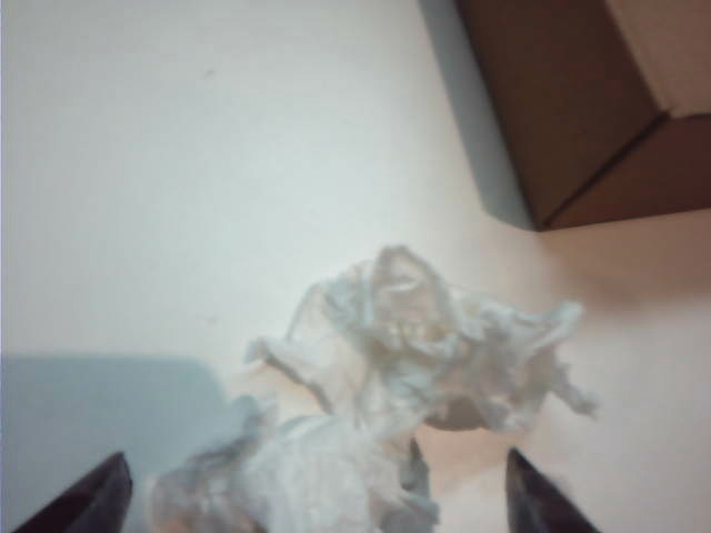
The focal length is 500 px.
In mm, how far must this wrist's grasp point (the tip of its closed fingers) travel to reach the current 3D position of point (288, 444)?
17

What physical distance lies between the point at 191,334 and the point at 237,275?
0.02 m

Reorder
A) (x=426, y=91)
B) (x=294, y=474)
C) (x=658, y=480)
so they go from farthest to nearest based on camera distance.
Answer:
(x=426, y=91) > (x=658, y=480) > (x=294, y=474)

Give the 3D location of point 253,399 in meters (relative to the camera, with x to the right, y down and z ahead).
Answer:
(-0.030, 0.036, 0.138)

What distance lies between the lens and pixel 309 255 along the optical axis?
15.5cm

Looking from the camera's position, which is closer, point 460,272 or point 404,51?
point 460,272

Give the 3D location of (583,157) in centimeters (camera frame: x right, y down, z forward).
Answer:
(6.0, -3.0, 13.9)

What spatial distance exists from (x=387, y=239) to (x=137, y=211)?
76 millimetres

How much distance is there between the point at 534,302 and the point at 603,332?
24mm

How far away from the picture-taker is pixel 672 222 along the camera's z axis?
0.18 metres

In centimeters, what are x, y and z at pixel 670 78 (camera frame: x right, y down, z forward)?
(7.0, -4.3, 11.6)

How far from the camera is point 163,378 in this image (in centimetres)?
13.7

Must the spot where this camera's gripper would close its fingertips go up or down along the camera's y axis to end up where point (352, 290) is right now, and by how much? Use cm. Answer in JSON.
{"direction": "up", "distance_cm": 3.1}

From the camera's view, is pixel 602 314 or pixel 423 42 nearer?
pixel 602 314

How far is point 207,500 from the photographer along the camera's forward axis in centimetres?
11.1

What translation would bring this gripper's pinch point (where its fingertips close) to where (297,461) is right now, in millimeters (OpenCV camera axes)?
(-5, 3, 13)

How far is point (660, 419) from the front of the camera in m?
0.15

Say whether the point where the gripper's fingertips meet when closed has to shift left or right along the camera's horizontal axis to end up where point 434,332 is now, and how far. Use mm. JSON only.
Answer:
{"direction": "right", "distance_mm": 27}

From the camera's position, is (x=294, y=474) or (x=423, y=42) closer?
(x=294, y=474)

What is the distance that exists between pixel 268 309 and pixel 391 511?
0.208 ft

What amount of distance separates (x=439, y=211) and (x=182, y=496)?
11.0cm

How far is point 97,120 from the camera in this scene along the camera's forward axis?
0.521 feet

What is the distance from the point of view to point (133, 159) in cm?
15.6

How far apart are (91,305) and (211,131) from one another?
6.5 centimetres

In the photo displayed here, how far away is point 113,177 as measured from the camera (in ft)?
0.50

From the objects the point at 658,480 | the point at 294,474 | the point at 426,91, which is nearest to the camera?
the point at 294,474

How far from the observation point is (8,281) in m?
0.14
